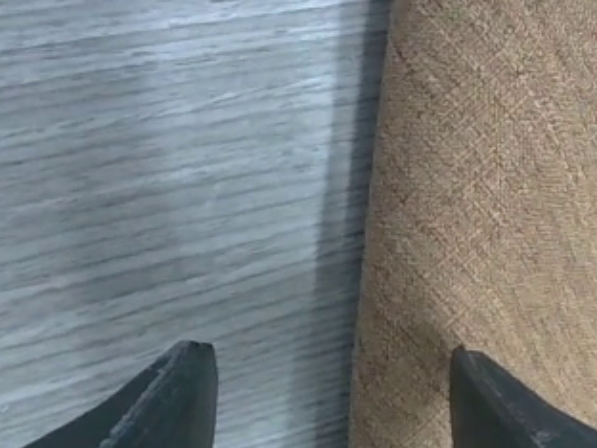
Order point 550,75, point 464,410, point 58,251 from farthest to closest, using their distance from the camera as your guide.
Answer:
point 550,75 > point 58,251 > point 464,410

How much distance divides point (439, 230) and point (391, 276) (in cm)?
1.6

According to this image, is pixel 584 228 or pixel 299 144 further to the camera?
pixel 584 228

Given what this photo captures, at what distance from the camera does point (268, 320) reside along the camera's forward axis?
0.168m

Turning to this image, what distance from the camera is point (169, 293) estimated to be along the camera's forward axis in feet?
0.530

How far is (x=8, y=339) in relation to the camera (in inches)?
6.06

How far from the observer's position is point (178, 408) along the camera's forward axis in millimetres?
119

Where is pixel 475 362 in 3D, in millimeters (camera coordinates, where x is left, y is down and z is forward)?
(-32, 25, 132)

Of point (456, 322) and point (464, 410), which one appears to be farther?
point (456, 322)

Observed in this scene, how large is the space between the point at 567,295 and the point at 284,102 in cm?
8.7

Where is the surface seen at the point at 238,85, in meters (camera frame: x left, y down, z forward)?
(0.012, -0.029, 0.161)

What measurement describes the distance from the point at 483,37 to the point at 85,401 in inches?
4.70

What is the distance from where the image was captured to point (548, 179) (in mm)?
181

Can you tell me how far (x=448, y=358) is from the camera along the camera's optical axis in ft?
0.561

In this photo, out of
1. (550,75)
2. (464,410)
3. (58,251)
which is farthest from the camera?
(550,75)

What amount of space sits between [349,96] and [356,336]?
0.175 feet

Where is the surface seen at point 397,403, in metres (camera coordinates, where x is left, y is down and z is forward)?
(-0.022, 0.040, 0.164)

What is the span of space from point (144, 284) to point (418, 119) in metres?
0.069

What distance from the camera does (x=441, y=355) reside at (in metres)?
0.170

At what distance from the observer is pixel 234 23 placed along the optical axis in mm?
159

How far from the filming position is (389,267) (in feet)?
0.541

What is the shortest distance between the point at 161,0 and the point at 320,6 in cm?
3.3

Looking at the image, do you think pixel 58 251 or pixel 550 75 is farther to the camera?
pixel 550 75
